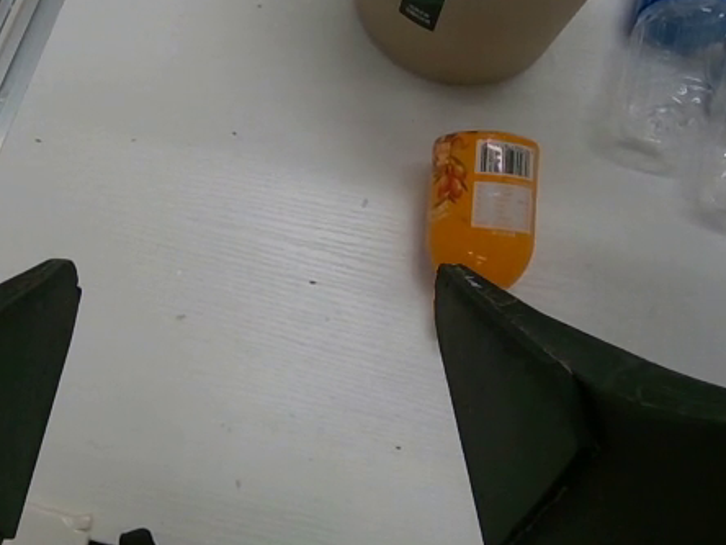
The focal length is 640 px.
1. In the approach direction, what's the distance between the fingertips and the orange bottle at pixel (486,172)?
0.165 metres along the approach axis.
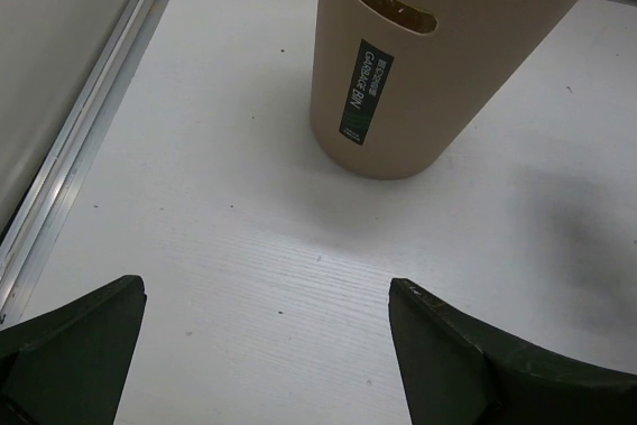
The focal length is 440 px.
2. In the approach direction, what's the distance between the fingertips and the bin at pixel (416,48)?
0.198 metres along the approach axis.
